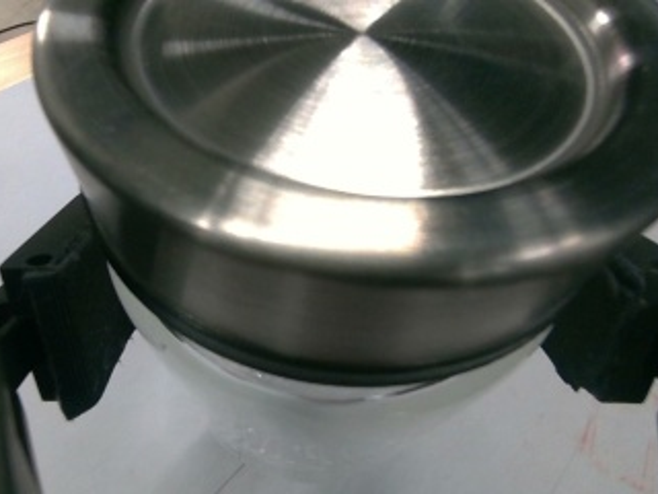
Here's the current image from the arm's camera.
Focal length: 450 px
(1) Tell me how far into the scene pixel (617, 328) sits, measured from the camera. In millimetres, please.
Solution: 77
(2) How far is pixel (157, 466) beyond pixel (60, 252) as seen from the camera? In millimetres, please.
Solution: 97
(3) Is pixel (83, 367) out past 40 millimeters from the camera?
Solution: Yes
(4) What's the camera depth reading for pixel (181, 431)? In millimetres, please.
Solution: 177
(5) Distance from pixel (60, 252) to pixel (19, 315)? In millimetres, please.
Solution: 12
